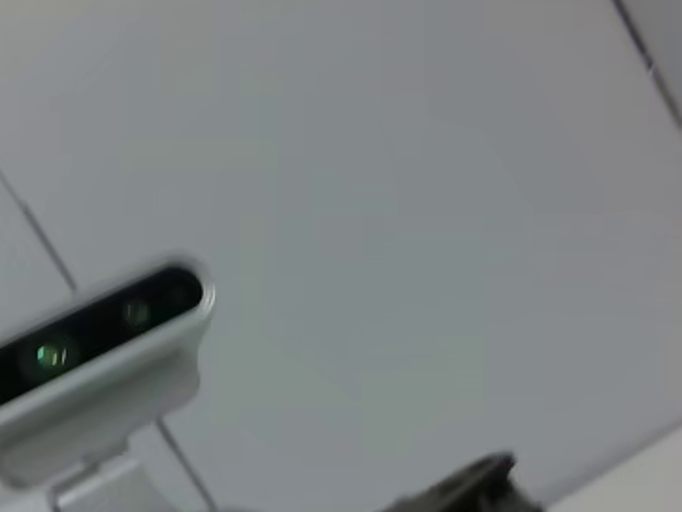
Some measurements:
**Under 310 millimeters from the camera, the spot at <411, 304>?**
no

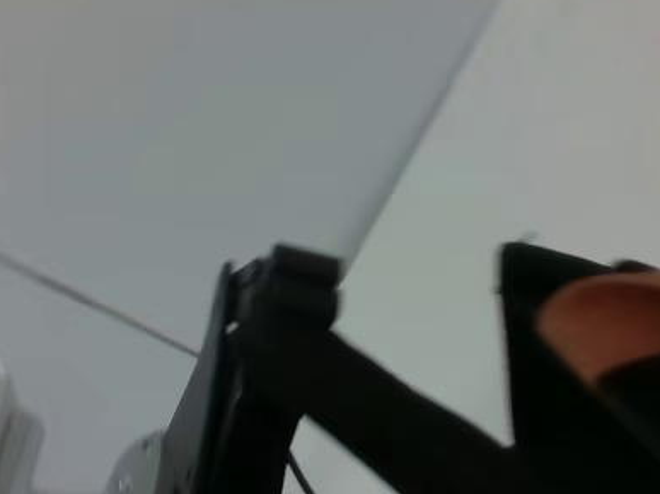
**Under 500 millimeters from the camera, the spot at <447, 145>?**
no

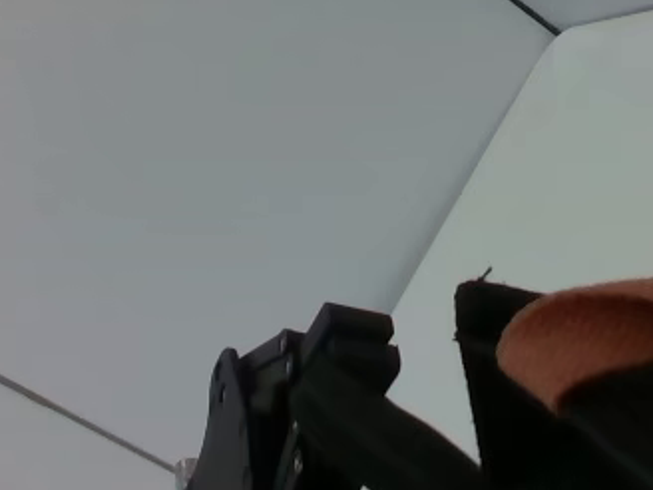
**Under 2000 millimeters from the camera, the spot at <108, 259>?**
yes

